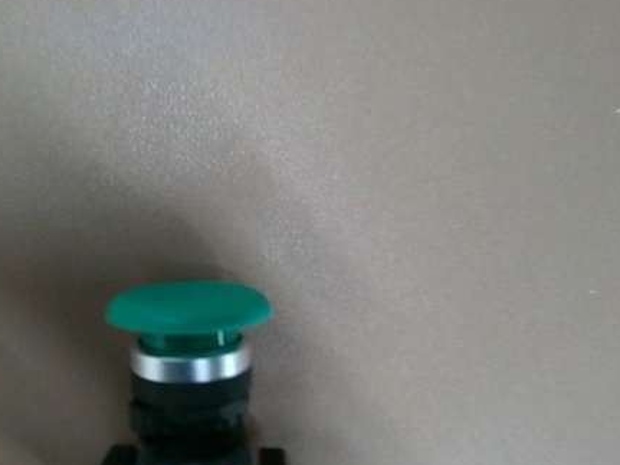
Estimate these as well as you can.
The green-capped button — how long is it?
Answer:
roughly 37 millimeters
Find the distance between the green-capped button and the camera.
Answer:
roughly 125 millimeters
